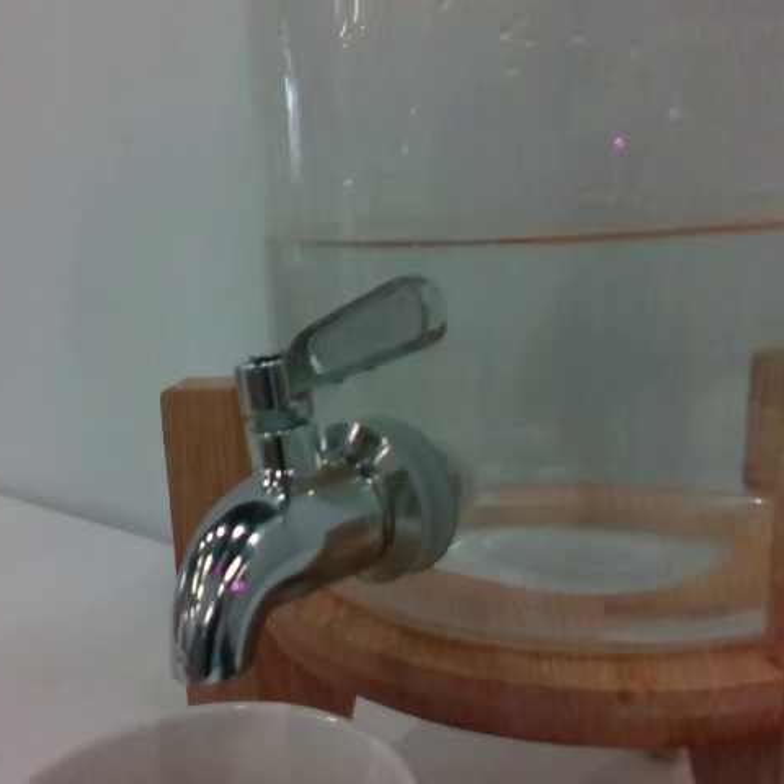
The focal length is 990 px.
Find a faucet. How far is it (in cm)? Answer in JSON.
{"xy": [345, 498], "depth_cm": 18.7}
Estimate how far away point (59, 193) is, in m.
0.567
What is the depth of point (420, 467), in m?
0.193
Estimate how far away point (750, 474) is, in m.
0.197
